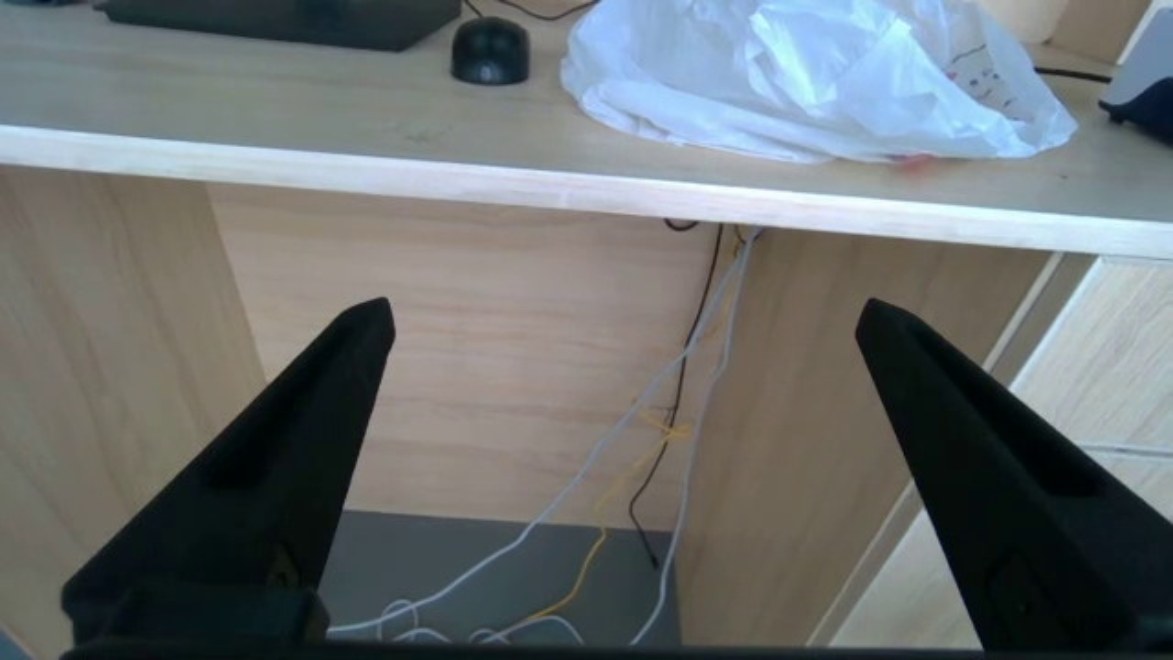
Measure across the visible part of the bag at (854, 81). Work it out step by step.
Physical size ≈ 27.3 cm
Edges: (563, 81), (1041, 81)
Apparent size = 1041 − 563 = 478 px
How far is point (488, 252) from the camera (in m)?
0.816
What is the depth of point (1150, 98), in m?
0.388
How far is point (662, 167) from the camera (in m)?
0.282
